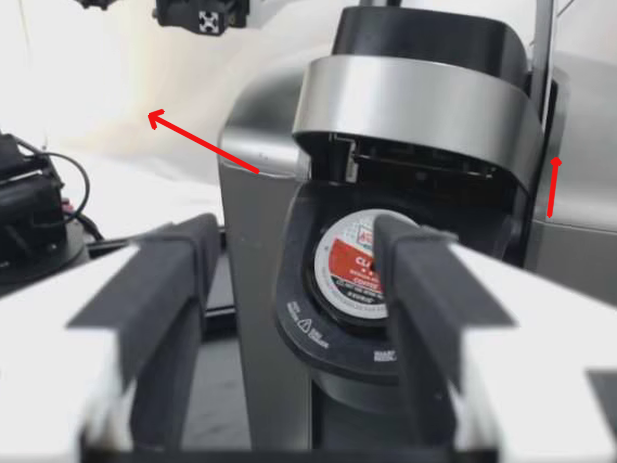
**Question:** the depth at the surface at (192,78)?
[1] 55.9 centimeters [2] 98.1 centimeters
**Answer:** [2] 98.1 centimeters

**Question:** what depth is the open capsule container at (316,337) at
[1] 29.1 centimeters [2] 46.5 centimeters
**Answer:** [1] 29.1 centimeters

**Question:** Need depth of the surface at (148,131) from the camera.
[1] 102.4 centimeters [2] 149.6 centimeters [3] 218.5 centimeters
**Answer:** [1] 102.4 centimeters

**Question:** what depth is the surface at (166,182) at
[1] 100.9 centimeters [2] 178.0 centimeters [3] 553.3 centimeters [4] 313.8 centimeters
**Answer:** [1] 100.9 centimeters

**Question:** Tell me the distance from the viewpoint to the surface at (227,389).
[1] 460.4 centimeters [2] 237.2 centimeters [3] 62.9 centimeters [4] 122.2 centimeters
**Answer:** [3] 62.9 centimeters

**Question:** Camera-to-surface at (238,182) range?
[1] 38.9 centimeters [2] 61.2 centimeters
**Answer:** [1] 38.9 centimeters

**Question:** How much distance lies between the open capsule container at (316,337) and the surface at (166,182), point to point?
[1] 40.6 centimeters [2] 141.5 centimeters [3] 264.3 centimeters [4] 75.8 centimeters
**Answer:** [4] 75.8 centimeters

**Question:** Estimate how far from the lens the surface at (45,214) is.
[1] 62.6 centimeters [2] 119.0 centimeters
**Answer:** [1] 62.6 centimeters

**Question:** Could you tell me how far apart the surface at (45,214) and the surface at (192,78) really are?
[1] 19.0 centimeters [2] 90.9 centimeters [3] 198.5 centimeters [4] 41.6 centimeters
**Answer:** [4] 41.6 centimeters

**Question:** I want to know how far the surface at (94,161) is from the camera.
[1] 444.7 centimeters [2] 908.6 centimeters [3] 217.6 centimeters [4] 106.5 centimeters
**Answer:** [4] 106.5 centimeters

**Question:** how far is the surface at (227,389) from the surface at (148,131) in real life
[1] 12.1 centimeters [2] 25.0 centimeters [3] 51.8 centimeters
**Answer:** [3] 51.8 centimeters

